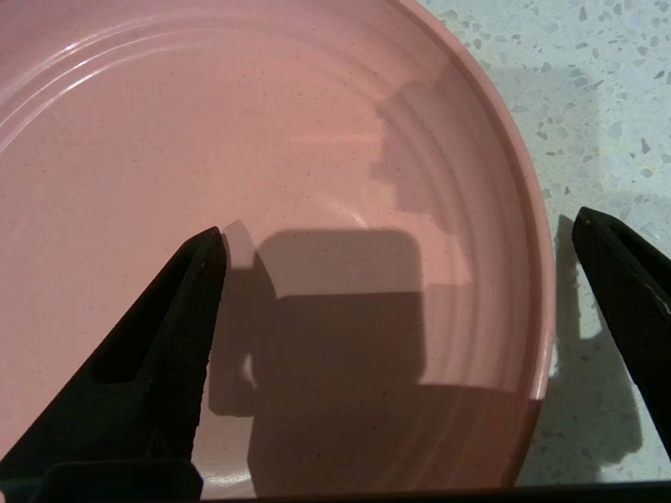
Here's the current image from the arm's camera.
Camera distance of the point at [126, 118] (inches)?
5.7 in

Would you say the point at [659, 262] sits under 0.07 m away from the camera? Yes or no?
No

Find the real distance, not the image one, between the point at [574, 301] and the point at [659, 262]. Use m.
0.028 m

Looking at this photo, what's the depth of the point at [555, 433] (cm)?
11.5 cm

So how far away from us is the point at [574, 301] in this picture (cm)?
12.1 cm

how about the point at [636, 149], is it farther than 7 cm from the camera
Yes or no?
Yes

